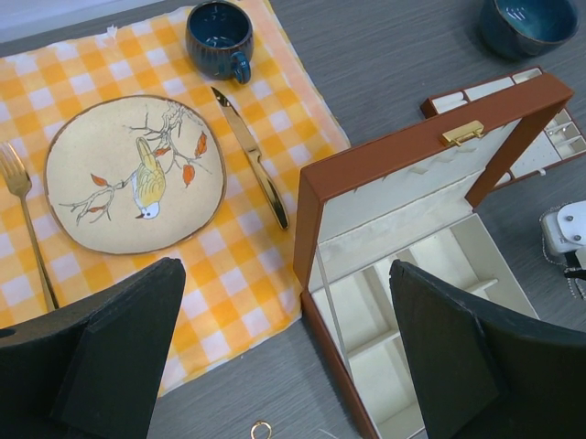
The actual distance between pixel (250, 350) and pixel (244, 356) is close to 0.009 m.
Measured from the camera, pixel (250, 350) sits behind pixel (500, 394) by 0.326 m.
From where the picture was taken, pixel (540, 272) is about 0.481 m away.
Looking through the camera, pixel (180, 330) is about 0.388 m away.
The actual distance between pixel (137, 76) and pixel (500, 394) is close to 0.514 m.
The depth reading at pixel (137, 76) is 0.464 m.
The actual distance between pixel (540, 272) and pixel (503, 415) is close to 0.503 m.
